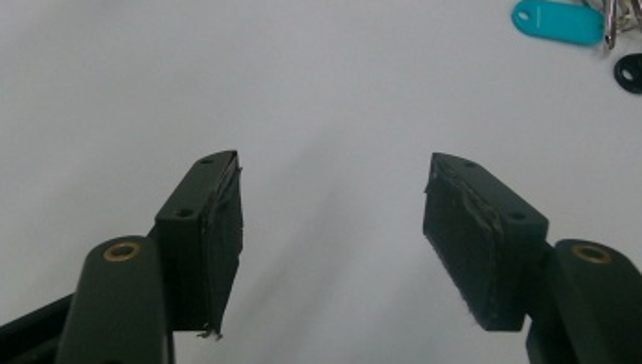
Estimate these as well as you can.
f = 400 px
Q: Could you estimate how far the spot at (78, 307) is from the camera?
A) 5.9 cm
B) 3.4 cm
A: A
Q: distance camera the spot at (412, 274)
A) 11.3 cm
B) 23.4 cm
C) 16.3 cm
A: C
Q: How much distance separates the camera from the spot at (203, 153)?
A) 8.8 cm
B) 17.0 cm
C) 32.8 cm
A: B
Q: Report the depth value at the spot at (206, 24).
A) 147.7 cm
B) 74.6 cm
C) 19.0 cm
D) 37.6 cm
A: C
